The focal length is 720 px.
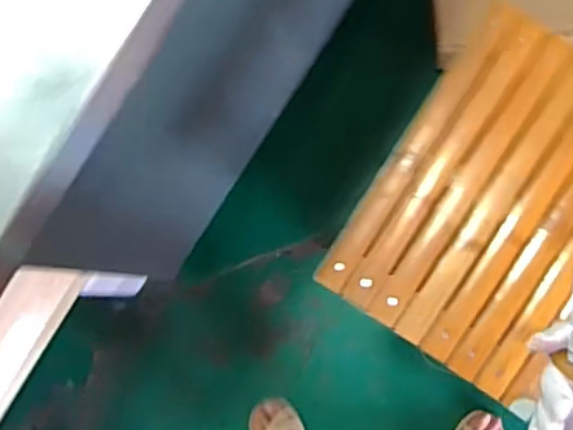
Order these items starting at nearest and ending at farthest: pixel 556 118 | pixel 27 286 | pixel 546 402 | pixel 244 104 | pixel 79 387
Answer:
pixel 546 402
pixel 556 118
pixel 27 286
pixel 244 104
pixel 79 387

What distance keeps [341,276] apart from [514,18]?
0.335 metres

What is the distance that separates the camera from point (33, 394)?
4.439 feet

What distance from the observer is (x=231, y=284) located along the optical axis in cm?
135.9

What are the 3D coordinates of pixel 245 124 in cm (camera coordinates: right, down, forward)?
(-6.1, -13.7, 117.7)

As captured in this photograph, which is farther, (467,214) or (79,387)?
(79,387)

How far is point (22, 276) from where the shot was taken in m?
0.986

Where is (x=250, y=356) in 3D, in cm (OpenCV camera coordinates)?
(-6.7, 26.7, 135.5)

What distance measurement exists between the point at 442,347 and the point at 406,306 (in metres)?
0.060

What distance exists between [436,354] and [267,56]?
1.776 ft

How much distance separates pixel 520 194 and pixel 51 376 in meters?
0.962

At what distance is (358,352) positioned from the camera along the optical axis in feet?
4.196

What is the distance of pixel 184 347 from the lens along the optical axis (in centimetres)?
137.1

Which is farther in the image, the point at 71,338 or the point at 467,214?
the point at 71,338

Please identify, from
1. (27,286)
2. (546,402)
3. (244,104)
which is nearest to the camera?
(546,402)

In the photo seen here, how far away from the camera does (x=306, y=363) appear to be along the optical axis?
1.319m

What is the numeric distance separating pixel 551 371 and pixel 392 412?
0.859 metres

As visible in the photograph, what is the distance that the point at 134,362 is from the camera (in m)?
1.377

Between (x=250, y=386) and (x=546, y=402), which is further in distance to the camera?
(x=250, y=386)

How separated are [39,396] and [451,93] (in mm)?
964

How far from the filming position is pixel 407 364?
124.2cm

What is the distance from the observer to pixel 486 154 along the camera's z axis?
2.582ft

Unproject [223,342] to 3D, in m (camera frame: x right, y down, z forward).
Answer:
(-0.117, 0.241, 1.363)
